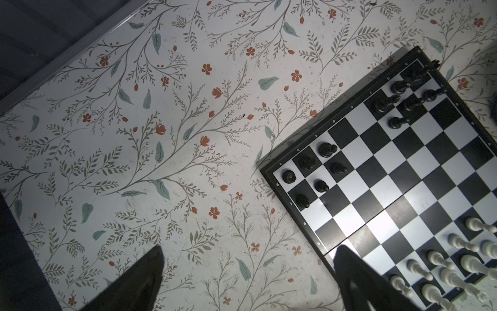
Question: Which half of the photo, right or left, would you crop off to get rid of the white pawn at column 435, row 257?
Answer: right

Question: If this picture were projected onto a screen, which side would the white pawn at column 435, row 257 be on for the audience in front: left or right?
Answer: right

